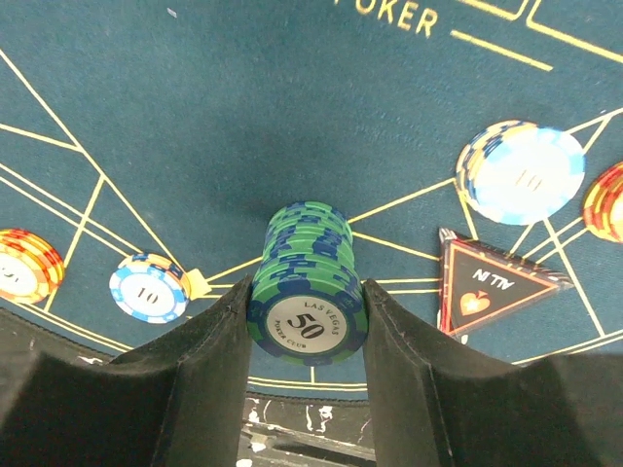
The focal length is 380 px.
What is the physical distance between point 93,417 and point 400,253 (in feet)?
0.527

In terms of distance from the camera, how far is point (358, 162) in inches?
6.51

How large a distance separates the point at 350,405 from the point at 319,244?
0.160m

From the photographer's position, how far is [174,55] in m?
0.147

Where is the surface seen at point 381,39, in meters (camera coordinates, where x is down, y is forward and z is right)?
(-0.073, 0.140, 0.025)

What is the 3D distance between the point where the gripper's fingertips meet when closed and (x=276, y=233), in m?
0.027

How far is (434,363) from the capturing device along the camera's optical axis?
0.229ft

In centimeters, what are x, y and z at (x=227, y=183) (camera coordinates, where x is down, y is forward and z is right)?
(-2.5, 17.5, -3.9)

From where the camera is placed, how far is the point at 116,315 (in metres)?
0.225

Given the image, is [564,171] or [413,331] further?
[564,171]

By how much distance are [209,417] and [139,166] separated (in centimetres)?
13.0

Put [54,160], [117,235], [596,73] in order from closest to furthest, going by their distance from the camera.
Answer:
1. [596,73]
2. [54,160]
3. [117,235]

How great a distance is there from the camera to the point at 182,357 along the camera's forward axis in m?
0.074

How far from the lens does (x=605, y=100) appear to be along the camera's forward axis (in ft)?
0.476

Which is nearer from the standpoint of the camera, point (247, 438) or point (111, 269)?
point (111, 269)

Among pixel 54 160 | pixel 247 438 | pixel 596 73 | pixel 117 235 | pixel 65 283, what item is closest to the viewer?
pixel 596 73

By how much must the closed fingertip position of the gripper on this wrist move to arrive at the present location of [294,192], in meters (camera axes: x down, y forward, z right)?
(-0.040, 0.025, -0.006)

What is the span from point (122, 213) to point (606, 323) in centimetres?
25.9

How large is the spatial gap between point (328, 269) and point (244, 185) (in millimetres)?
68

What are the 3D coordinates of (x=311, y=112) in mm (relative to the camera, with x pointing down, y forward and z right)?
(-51, 155, 0)

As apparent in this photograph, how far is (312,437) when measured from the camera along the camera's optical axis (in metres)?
0.289

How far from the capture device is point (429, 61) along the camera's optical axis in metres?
0.142

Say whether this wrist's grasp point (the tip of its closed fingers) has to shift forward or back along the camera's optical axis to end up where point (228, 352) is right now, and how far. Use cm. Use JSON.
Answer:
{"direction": "back", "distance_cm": 5.3}

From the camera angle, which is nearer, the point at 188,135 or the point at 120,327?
the point at 188,135

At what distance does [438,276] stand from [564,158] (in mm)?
79

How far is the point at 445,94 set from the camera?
0.148 metres

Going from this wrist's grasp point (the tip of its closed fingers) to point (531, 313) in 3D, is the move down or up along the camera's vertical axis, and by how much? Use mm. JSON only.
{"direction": "down", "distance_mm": 21}
